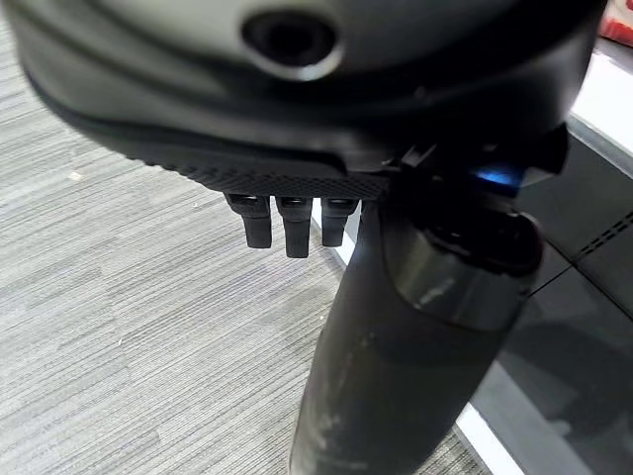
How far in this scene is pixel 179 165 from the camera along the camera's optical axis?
0.213 feet

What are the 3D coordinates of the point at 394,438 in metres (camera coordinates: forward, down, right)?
(0.069, 0.043, 0.015)

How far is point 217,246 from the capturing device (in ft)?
2.196

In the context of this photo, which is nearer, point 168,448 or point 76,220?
point 168,448

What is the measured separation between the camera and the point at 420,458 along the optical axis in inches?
2.83

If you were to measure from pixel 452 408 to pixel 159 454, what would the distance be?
2.086 ft

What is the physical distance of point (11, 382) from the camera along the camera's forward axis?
0.549m

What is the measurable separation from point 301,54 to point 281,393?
596 mm

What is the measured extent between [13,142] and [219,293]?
2.499 ft

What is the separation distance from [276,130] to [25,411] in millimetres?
789

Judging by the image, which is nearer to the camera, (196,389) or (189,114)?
(189,114)

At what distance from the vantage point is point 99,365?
57.1cm

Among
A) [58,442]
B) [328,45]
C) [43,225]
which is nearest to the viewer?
[328,45]

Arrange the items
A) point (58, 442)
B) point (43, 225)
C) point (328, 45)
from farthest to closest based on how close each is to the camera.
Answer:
point (43, 225)
point (58, 442)
point (328, 45)

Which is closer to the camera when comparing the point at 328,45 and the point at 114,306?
the point at 328,45

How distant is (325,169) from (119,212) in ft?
2.700

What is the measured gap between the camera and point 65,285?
2.079 ft

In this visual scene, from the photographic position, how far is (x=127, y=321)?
1.990 feet

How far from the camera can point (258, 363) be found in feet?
1.887

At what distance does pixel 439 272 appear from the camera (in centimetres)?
5.4

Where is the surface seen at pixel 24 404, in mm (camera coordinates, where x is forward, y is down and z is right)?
(536, 283, -561)

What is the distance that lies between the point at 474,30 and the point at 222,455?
2.112 feet

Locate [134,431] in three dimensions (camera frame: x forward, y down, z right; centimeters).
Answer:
(52.7, 32.1, -34.7)
